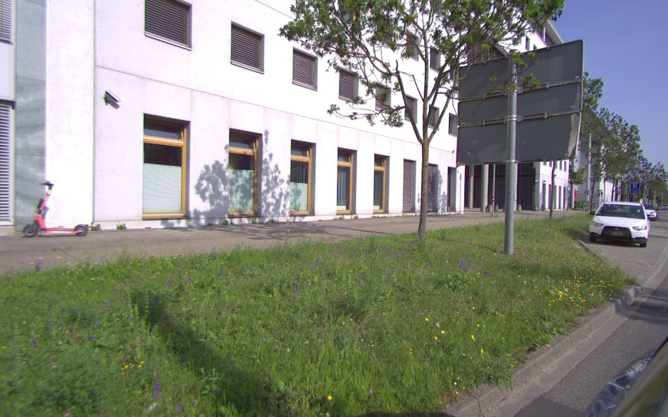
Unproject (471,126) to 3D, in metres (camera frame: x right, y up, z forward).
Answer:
(3.60, 2.07, 9.43)

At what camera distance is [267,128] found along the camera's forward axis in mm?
13120

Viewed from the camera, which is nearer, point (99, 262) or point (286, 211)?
point (99, 262)

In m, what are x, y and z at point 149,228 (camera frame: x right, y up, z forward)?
(-4.99, -0.52, 9.69)

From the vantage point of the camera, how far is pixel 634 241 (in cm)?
1340

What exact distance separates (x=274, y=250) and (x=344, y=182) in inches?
433

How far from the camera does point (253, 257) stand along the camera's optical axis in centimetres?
599

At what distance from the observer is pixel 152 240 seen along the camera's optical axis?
25.6 ft

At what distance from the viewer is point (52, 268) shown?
14.2 ft

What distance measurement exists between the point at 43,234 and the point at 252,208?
632 cm

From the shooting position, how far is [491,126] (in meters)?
9.10

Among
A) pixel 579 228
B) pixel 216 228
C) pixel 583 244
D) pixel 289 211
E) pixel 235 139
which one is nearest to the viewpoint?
pixel 216 228

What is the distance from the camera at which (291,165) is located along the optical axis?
56.3ft

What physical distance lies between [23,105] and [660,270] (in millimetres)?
15031

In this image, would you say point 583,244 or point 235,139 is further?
point 235,139

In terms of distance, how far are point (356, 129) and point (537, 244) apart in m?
9.27

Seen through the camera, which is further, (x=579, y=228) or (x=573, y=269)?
(x=579, y=228)

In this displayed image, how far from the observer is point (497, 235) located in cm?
1090

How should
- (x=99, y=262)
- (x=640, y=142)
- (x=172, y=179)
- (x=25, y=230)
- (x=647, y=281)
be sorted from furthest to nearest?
(x=640, y=142), (x=172, y=179), (x=25, y=230), (x=647, y=281), (x=99, y=262)

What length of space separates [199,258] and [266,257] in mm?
1091

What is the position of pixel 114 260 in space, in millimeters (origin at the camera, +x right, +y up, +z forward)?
(-2940, -663, 4784)

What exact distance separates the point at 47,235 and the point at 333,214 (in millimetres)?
10110

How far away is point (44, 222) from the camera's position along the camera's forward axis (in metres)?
7.93
